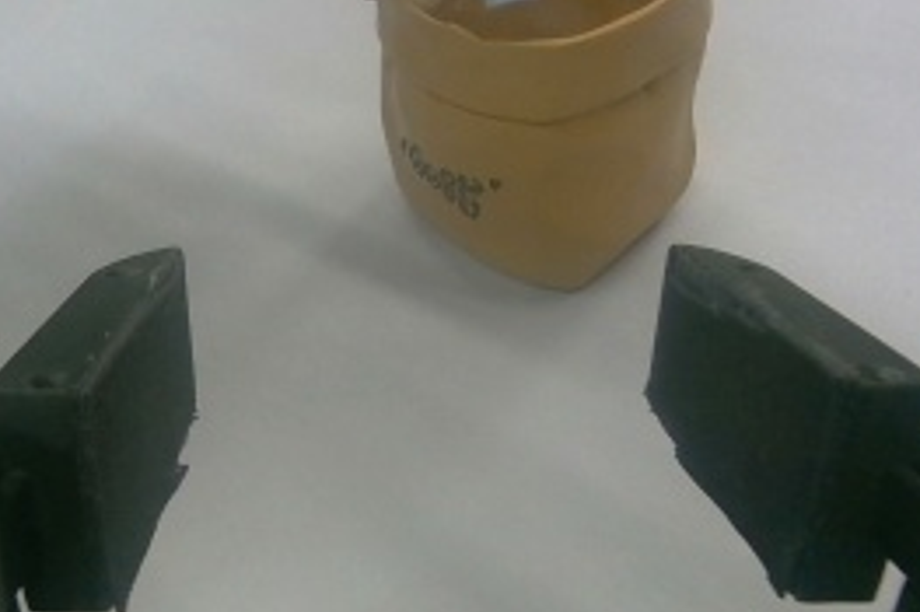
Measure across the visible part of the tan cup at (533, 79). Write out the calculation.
Actual size ≈ 7.0 cm
Edges: (387, 63), (689, 98)
Size in pixels = sqrt((689 - 387)^2 + (98 - 63)^2) = 304 px
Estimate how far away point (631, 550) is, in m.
0.158
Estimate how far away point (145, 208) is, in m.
0.265
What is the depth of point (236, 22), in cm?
33.5
